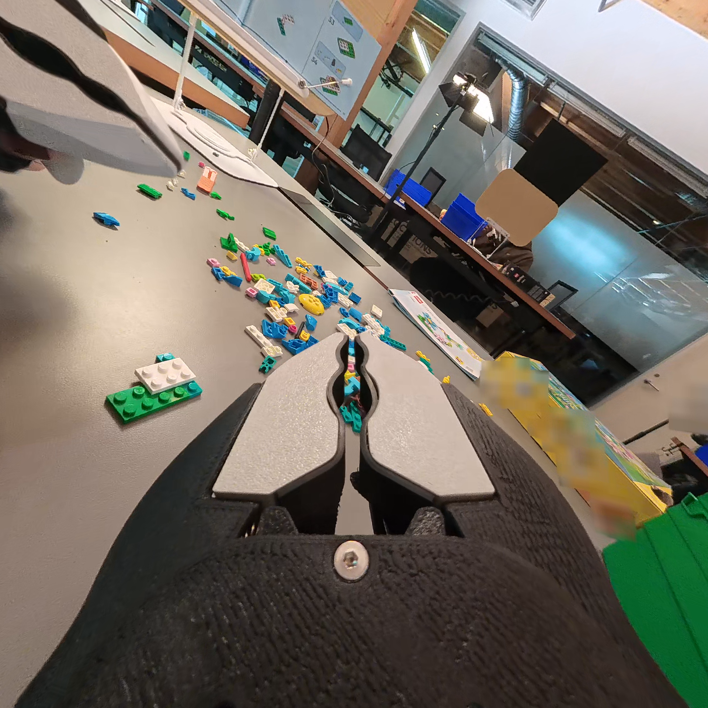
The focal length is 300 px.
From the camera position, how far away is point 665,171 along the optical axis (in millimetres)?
2825

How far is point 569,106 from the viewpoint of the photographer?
119.02 inches

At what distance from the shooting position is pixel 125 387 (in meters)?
0.150

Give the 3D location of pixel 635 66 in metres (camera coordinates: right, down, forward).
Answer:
(2.503, -2.555, 2.637)

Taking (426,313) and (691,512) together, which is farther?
(426,313)

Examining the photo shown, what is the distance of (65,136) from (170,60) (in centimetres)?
80.8

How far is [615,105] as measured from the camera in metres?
2.758

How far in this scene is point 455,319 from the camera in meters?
1.764

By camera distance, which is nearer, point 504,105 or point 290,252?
point 290,252

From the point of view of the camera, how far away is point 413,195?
2.123m

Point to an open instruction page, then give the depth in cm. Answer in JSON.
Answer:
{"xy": [306, 38], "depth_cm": 47.3}

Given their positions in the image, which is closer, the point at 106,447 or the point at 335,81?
the point at 106,447

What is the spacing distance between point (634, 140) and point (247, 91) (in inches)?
137.45

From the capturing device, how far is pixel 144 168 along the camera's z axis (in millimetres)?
142

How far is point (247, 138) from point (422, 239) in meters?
1.144

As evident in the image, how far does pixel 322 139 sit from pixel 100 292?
2.186 meters

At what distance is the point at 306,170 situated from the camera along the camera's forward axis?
279.6 centimetres

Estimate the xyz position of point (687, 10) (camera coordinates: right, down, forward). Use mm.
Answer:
(2692, -2767, 2395)
